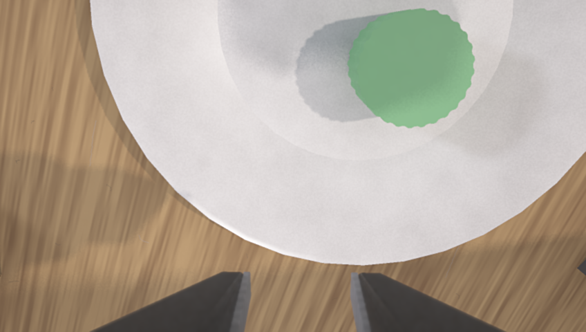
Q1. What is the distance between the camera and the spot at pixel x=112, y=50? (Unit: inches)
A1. 6.6 in

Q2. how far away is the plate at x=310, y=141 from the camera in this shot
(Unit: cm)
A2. 19.2 cm

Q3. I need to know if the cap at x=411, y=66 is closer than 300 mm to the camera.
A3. Yes

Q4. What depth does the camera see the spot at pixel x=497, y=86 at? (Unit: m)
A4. 0.183 m

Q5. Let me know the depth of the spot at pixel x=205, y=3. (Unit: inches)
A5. 6.8 in

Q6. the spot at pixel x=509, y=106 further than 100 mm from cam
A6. Yes

